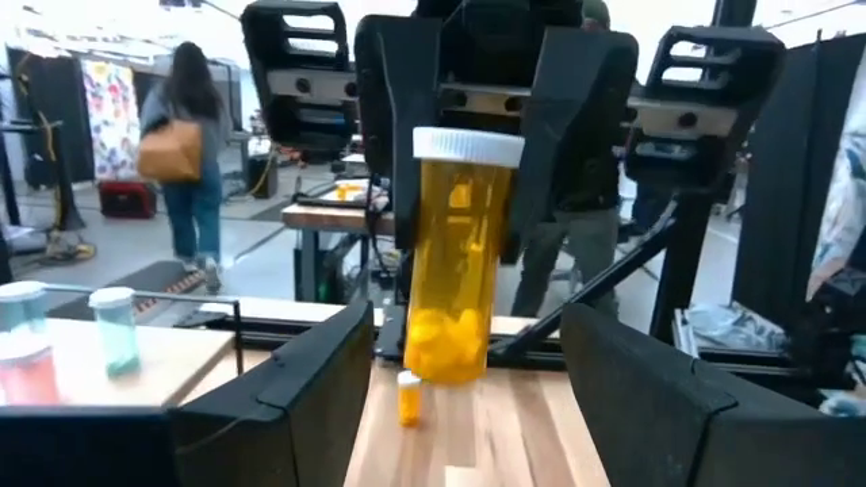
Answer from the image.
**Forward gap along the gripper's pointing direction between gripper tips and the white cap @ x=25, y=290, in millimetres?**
Roughly 201 millimetres.

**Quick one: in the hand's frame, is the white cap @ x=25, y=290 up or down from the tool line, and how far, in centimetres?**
Move the gripper 8.8 centimetres down.

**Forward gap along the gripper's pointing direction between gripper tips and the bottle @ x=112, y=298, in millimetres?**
Roughly 190 millimetres.

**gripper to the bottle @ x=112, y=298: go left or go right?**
I'd say left.

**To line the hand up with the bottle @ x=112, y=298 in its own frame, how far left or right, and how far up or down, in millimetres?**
It's 248 millimetres to the left and 89 millimetres down in the gripper's frame.

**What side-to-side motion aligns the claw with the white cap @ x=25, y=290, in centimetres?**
32.3 centimetres to the left.

